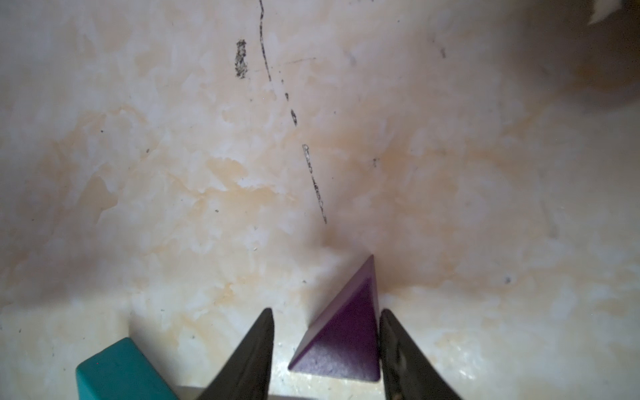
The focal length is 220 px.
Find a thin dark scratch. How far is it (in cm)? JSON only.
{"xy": [305, 147], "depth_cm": 12.5}
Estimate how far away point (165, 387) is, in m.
0.153
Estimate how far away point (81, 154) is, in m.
0.170
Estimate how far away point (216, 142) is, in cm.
14.0
